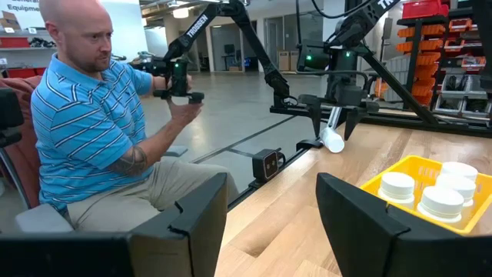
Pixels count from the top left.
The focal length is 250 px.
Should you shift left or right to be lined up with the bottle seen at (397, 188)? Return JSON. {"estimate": "right"}
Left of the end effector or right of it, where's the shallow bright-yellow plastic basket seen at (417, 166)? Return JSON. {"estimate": "right"}
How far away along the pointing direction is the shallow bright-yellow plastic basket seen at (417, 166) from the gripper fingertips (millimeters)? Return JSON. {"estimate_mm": 254}
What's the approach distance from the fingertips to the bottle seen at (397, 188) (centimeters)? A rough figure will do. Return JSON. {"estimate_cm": 16}
